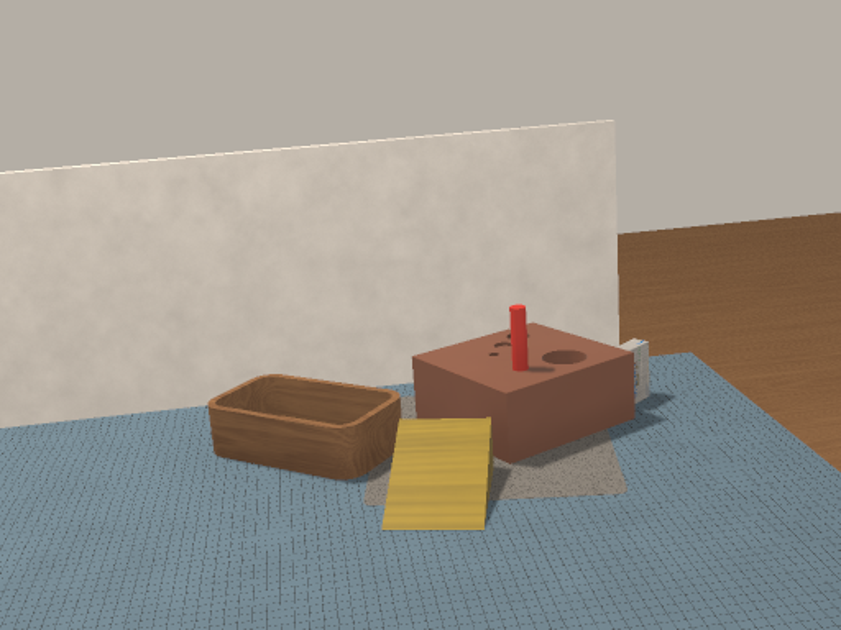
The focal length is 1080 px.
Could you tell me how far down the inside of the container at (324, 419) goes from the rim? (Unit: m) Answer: 0.048
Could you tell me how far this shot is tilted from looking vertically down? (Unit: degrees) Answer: 74
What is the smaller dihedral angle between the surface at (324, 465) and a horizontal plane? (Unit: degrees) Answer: 90
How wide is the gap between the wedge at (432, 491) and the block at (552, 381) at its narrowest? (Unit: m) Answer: 0.015
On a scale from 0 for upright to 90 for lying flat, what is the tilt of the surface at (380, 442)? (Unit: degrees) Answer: 0
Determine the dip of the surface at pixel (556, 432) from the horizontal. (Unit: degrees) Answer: 90
